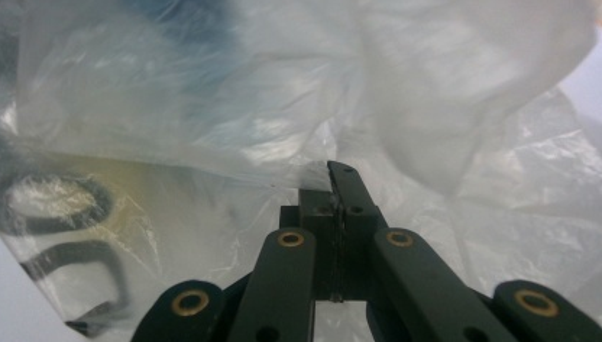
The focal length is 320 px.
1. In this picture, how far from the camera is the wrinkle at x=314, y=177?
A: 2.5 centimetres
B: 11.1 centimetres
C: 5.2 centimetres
B
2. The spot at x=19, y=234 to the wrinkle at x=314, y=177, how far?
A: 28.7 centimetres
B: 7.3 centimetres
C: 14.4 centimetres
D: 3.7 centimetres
C
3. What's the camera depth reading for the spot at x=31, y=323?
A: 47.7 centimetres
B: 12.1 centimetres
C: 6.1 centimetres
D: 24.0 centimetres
B
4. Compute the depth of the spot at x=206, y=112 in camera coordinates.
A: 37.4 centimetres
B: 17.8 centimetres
B
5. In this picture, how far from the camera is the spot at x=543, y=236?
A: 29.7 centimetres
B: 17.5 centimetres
B
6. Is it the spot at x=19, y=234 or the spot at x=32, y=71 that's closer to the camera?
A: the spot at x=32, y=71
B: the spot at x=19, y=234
B
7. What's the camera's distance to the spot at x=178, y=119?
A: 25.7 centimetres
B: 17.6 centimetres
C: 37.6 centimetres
B
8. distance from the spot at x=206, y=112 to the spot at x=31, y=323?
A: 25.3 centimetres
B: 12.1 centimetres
B
